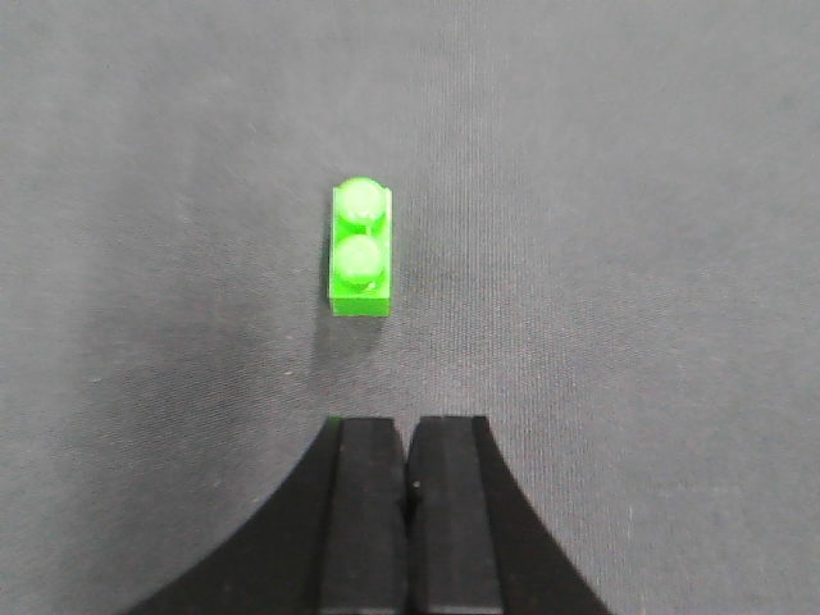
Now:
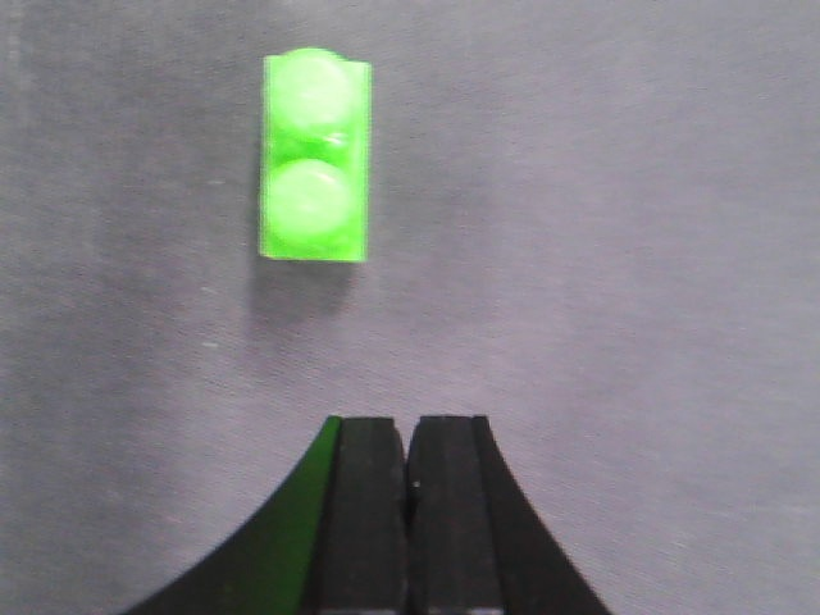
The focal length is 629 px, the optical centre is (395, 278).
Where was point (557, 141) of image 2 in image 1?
[512, 241]
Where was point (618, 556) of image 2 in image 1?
[586, 525]
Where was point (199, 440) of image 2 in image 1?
[278, 441]
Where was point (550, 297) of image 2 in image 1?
[516, 337]
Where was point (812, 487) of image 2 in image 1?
[730, 475]
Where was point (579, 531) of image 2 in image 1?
[554, 504]
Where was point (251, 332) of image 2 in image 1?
[316, 365]
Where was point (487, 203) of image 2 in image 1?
[469, 278]
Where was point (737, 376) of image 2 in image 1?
[658, 393]
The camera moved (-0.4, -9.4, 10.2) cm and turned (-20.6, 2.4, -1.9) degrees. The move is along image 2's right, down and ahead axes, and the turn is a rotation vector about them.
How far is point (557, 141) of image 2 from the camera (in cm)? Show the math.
Same point in image 1: (512, 241)
Lens distortion: small
Corrected for the turn = (512, 241) rotated by (20.6, -2.4, 1.9) degrees = (499, 4)
Shift in y = 4 - 141 = -137 px
Pixels from centre = 4 - 278 = -274 px
Depth = (focal length * move down - pixels from centre * move ahead) / shift = (629 * (-9.4) - (-274) * 10.2) / (-137) = (-5912.6 - (-2794.8)) / (-137) = -3117.8 / (-137) = 22.8 cm
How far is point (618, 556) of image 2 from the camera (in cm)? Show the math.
Same point in image 1: (586, 525)
Lens distortion: small
Corrected for the turn = (586, 525) rotated by (20.6, -2.4, 1.9) degrees = (541, 291)
Shift in y = 291 - 556 = -265 px
Pixels from centre = 291 - 278 = 13 px
Depth = (focal length * move down - pixels from centre * move ahead) / shift = (629 * (-9.4) - 13 * 10.2) / (-265) = (-5912.6 - 132.6) / (-265) = -6045.2 / (-265) = 22.8 cm
